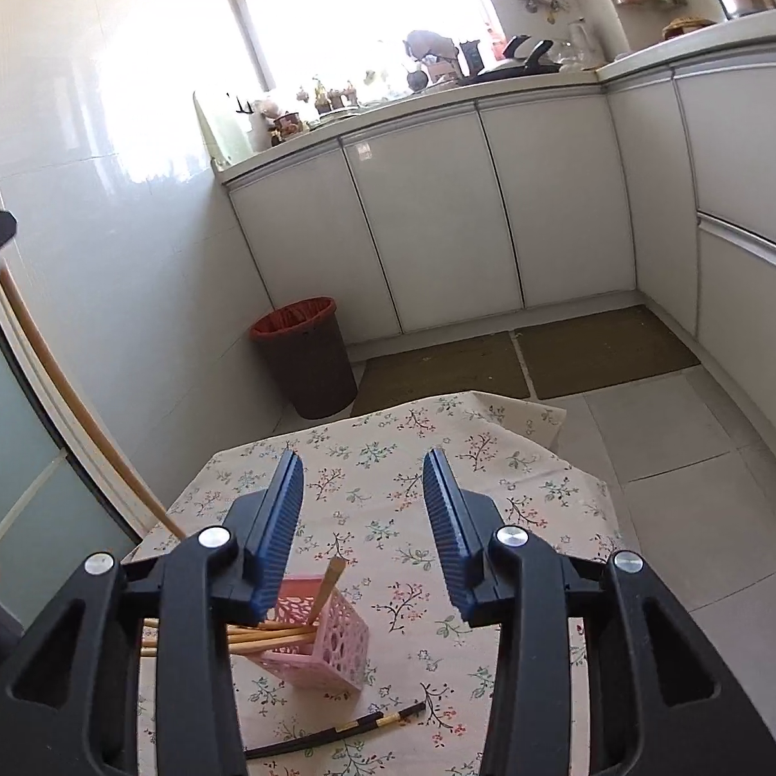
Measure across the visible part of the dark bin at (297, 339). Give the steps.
Real span ~ 22.7 cm
Edges: (269, 369), (345, 351)
Apparent span = sqrt((345 - 269)**2 + (369 - 351)**2) = 78 px
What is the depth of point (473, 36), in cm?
118.2
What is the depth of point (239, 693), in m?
0.269
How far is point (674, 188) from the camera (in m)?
0.644
